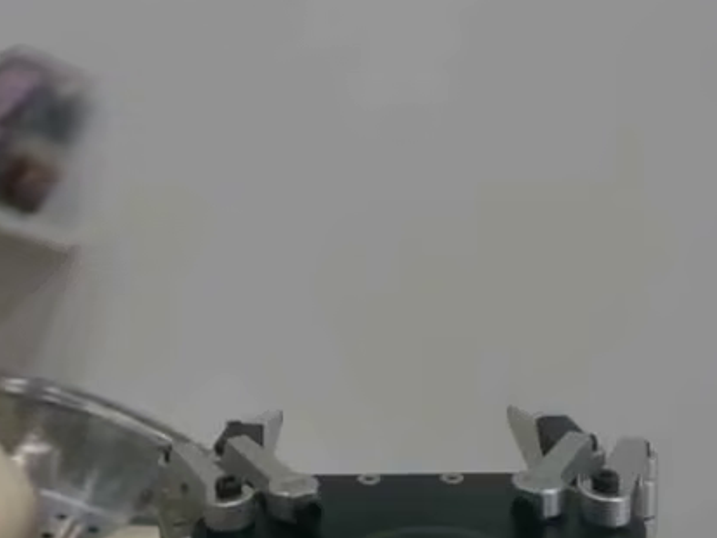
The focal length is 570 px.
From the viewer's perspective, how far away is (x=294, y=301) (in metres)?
0.68

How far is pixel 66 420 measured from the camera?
38.4cm

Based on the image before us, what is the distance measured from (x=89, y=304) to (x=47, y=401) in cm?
55.2

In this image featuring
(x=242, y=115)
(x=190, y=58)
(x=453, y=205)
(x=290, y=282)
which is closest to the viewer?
(x=453, y=205)

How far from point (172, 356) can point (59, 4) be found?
30.16 inches

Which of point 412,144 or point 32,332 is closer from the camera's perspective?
point 412,144

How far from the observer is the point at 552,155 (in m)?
0.56

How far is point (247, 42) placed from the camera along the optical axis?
845 mm

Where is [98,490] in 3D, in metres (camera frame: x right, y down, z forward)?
(-0.176, 0.150, 0.384)

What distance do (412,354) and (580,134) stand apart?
0.27 m

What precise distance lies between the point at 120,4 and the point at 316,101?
56.0cm

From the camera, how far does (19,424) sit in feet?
1.21

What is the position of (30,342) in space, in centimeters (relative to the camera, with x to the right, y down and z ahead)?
(-54.0, 12.2, 94.3)

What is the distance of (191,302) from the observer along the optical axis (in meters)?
0.77

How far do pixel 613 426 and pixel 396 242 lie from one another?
0.28m

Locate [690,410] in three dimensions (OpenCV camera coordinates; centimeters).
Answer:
(26.6, 11.3, 44.6)

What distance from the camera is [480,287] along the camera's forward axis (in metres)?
0.56

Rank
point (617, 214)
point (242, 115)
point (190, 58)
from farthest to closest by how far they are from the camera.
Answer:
1. point (190, 58)
2. point (242, 115)
3. point (617, 214)

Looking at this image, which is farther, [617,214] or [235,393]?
[235,393]

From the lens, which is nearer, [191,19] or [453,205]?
[453,205]

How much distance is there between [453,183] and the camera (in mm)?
603

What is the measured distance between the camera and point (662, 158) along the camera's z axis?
505 mm

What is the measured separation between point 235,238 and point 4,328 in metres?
0.51
